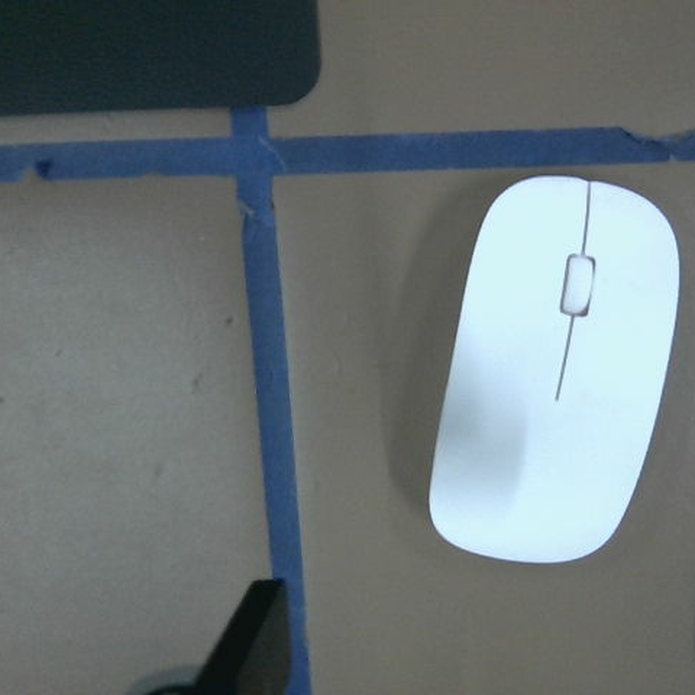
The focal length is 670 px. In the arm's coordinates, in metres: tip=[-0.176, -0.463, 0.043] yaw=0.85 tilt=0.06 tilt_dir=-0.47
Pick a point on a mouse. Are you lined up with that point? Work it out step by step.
Mouse: pixel (569, 303)
Spot straight below the gripper: (478, 527)
Error right in the image ≈ 0.024 m
Error up in the image ≈ 0.065 m
Image right, in the arm's axes = (cos(yaw), sin(yaw)) = (cos(0.85), sin(0.85)) = (0.660, 0.751)
Image up, in the arm's axes = (-sin(yaw), cos(yaw)) = (-0.751, 0.660)
Move = error right * image right + error up * image up = 0.024 * (0.660, 0.751) + 0.065 * (-0.751, 0.660) = (-0.033, 0.061) m
New position = tip + move = (-0.176, -0.463) + (-0.033, 0.061) = (-0.209, -0.402) m
Length of the move = sqrt((-0.033)^2 + 0.061^2) = 0.069 m
Lined up (within 0.02 m)? 0.069 >= 0.02, so no
